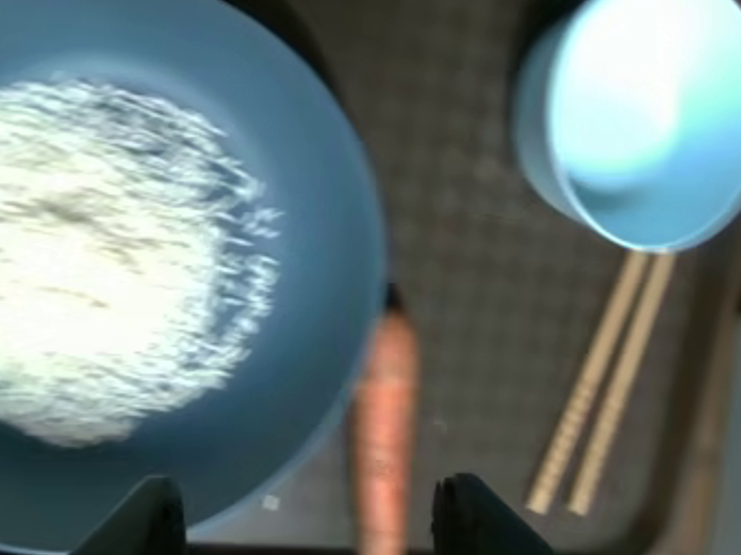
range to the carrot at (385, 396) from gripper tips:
21.8 cm
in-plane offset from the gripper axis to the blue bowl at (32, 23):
9.9 cm left; 3.5 cm up
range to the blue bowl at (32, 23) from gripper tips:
22.0 cm
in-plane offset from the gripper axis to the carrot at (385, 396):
3.3 cm right; 11.8 cm down
